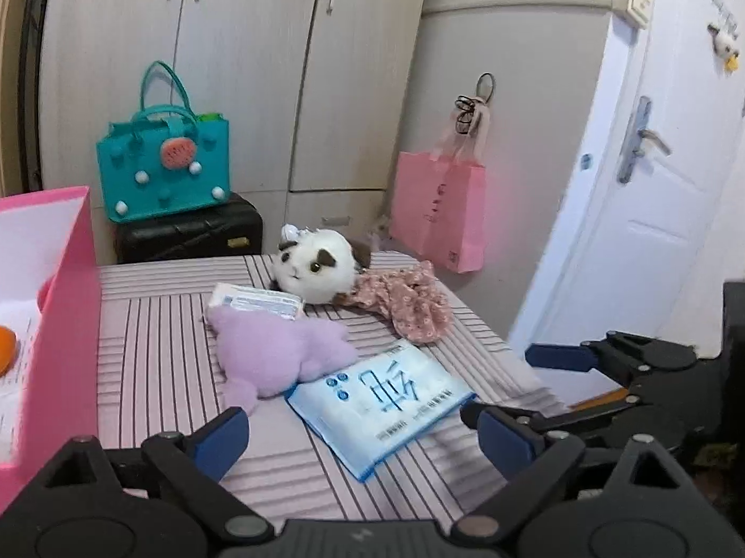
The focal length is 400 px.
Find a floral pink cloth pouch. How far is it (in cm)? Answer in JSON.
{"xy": [410, 304], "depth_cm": 35.5}
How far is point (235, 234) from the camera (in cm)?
87.0
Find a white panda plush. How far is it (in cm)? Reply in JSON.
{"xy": [317, 263], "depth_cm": 33.6}
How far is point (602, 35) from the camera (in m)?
0.51
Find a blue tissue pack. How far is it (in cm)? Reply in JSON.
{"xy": [384, 401], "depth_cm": 27.3}
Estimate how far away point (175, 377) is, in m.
0.27
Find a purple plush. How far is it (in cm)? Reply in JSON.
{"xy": [278, 354], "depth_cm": 26.9}
